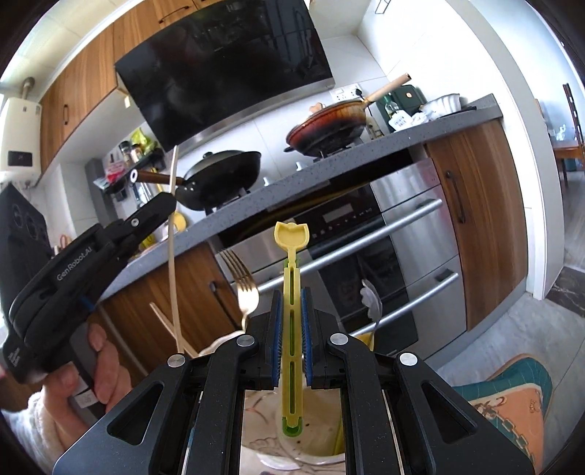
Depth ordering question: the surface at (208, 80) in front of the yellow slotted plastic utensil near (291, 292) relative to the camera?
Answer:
no
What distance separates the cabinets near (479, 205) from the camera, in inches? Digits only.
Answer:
19.4
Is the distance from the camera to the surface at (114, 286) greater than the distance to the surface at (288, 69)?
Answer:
no
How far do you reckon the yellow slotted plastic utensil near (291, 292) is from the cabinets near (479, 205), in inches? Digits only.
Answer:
26.9
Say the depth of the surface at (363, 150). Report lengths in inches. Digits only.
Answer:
17.3
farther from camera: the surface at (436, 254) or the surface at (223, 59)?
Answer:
surface at (223, 59)
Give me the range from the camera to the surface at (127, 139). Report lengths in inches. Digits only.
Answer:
34.4
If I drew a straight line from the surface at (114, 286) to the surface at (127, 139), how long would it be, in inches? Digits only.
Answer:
34.5
